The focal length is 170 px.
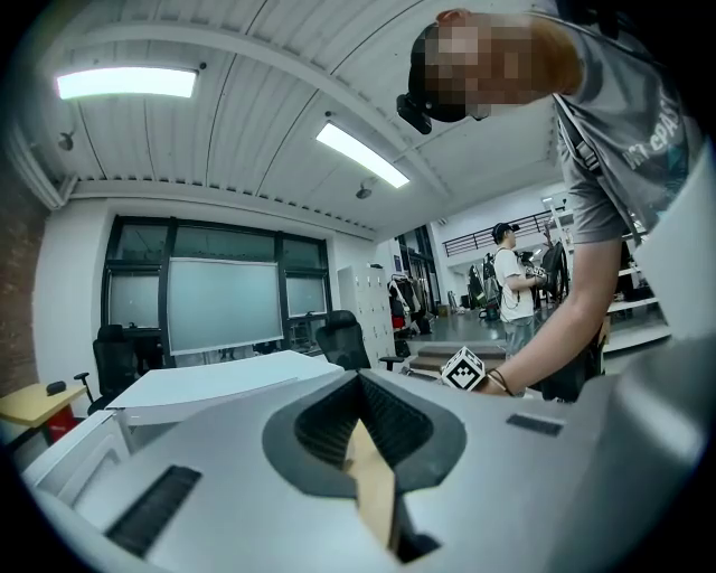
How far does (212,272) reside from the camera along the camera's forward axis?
197.9cm

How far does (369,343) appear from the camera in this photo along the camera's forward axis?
2905 millimetres

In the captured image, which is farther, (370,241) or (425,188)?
(370,241)

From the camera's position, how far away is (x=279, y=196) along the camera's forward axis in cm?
226.5

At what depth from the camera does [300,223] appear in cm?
275.7

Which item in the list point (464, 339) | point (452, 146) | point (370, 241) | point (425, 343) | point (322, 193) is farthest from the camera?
point (370, 241)

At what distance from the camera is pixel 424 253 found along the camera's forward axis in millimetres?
5130

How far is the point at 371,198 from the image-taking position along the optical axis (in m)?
2.714

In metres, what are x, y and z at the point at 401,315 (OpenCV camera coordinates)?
(0.994, 0.666, 3.761)

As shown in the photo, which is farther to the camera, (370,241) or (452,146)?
(370,241)

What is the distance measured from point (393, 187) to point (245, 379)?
2.929 m

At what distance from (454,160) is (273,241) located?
10.466 feet

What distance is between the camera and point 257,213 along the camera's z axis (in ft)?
7.242

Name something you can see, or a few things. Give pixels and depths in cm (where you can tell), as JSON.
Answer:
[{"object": "white table", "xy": [225, 386], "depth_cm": 25.1}, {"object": "person", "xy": [514, 284]}]

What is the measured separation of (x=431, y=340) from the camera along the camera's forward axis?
325.8 cm

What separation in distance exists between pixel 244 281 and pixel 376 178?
252.8cm

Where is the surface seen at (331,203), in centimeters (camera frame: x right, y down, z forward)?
(-44.9, -143.2, 269.8)

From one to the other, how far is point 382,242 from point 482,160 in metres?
2.553
